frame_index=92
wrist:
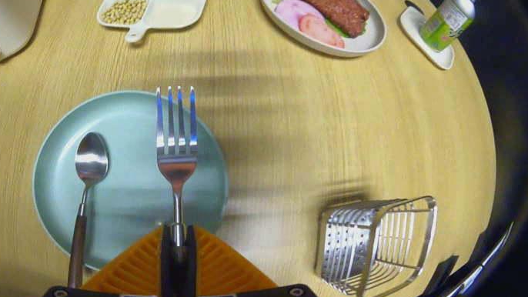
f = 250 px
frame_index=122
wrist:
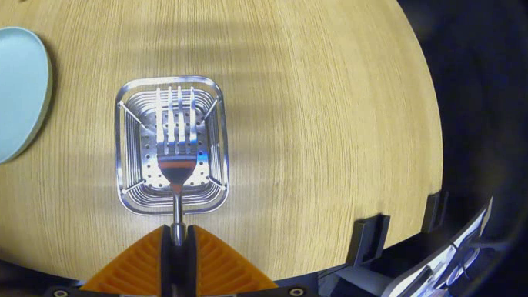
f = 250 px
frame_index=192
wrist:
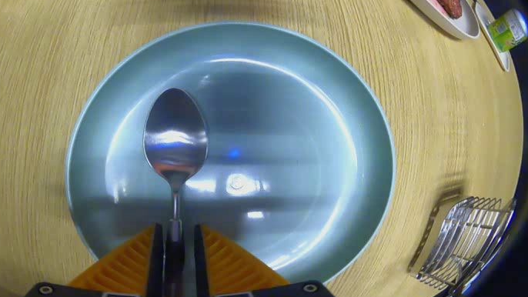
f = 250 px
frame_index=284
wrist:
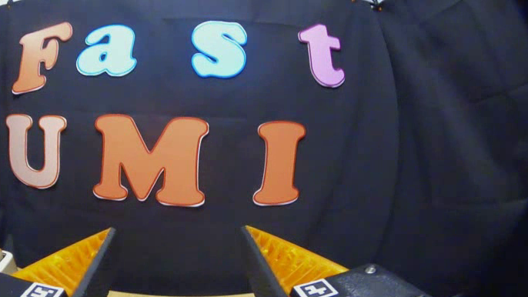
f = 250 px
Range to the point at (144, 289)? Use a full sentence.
Judging by eye, the point at (144, 289) is 69.5 cm from the camera.
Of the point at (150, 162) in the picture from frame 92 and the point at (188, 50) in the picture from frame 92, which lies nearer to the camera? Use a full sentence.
The nearer to the camera, of the point at (150, 162) in the picture from frame 92 and the point at (188, 50) in the picture from frame 92, is the point at (150, 162) in the picture from frame 92.
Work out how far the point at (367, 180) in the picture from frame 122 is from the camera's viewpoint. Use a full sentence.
The camera sees the point at (367, 180) in the picture from frame 122 at a depth of 30.7 cm.
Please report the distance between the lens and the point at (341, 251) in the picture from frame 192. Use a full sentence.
The point at (341, 251) in the picture from frame 192 is at a depth of 15.9 cm.
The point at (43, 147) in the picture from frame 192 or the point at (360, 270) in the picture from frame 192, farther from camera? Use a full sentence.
Of the point at (43, 147) in the picture from frame 192 and the point at (360, 270) in the picture from frame 192, the one sitting further away is the point at (360, 270) in the picture from frame 192.
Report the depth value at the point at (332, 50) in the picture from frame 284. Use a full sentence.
The point at (332, 50) in the picture from frame 284 lies at roughly 85.9 cm from the camera.
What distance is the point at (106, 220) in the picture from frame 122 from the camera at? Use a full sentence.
The point at (106, 220) in the picture from frame 122 lies at roughly 21.9 cm from the camera.
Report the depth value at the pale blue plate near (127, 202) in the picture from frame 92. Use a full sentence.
The pale blue plate near (127, 202) in the picture from frame 92 sits 21.9 cm from the camera.
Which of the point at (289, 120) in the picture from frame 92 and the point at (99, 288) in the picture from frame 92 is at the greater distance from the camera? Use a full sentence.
In terms of distance to the camera, between the point at (289, 120) in the picture from frame 92 and the point at (99, 288) in the picture from frame 92 the larger belongs to the point at (289, 120) in the picture from frame 92.
